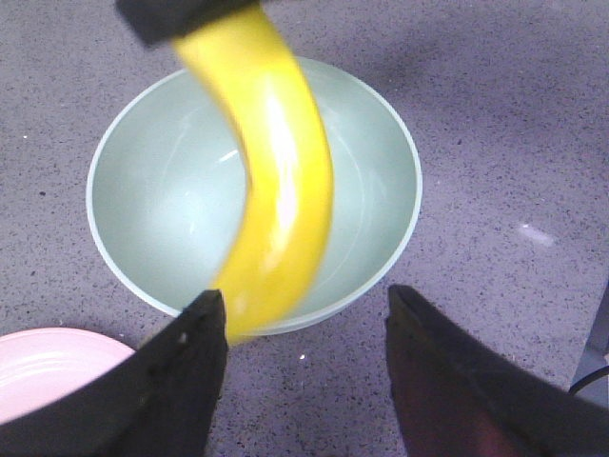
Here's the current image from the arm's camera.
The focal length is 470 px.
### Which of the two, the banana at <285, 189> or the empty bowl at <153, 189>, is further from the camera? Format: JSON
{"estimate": "empty bowl"}

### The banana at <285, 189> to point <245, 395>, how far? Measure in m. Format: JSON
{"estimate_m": 0.189}

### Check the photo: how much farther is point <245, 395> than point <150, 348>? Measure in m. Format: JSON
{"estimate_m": 0.221}

